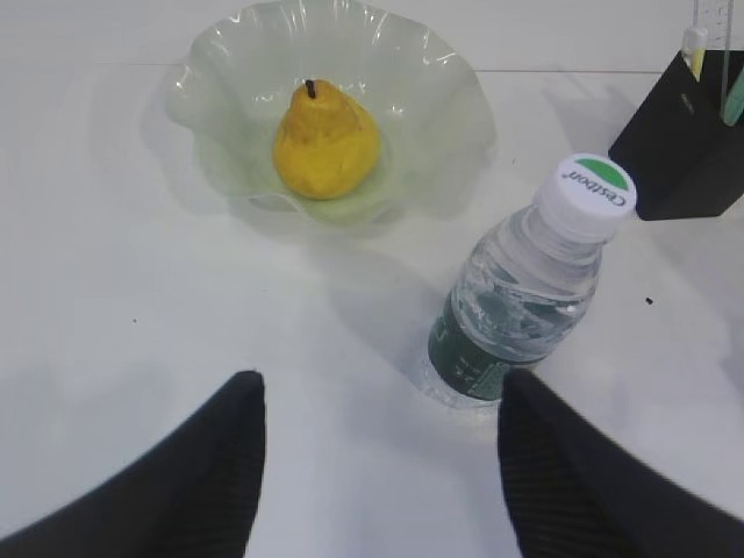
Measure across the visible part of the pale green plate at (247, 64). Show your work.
Physical span ≈ 21.3 cm
Edges: (182, 68), (485, 151)
Apparent span = √((485 − 182)² + (151 − 68)²) = 314 px
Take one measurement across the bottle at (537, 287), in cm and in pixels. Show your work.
Physical span ≈ 5.5 cm
Edges: (474, 249), (582, 314)
Apparent span = √((582 − 474)² + (314 − 249)²) = 126 px
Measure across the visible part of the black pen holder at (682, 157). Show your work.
Physical span ≈ 11.4 cm
Edges: (671, 63), (681, 217)
Apparent span = √((681 − 671)² + (217 − 63)²) = 154 px
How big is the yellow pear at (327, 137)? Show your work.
Physical span ≈ 7.0 cm
Edges: (293, 188), (353, 100)
Apparent span = √((353 − 293)² + (188 − 100)²) = 107 px
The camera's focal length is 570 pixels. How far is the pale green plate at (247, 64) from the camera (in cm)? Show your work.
Depth = focal length × physical span ÷ apparent span = 570 × 21.3 ÷ 314 = 38.7 cm
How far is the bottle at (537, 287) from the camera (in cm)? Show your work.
Depth = focal length × physical span ÷ apparent span = 570 × 5.5 ÷ 126 = 24.9 cm
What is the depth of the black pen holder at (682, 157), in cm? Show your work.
Depth = focal length × physical span ÷ apparent span = 570 × 11.4 ÷ 154 = 42.2 cm
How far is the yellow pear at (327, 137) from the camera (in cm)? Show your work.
Depth = focal length × physical span ÷ apparent span = 570 × 7.0 ÷ 107 = 37.3 cm
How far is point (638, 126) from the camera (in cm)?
43.7
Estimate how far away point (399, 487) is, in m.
0.312
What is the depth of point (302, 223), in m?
0.397
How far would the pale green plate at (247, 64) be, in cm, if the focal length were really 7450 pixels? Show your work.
Depth = focal length × physical span ÷ apparent span = 7450 × 21.3 ÷ 314 = 505.4 cm
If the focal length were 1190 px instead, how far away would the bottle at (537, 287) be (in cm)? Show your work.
Depth = focal length × physical span ÷ apparent span = 1190 × 5.5 ÷ 126 = 51.9 cm
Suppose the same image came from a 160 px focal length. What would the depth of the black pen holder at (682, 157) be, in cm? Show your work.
Depth = focal length × physical span ÷ apparent span = 160 × 11.4 ÷ 154 = 11.8 cm
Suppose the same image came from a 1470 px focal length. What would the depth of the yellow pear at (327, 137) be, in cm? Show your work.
Depth = focal length × physical span ÷ apparent span = 1470 × 7.0 ÷ 107 = 96.2 cm
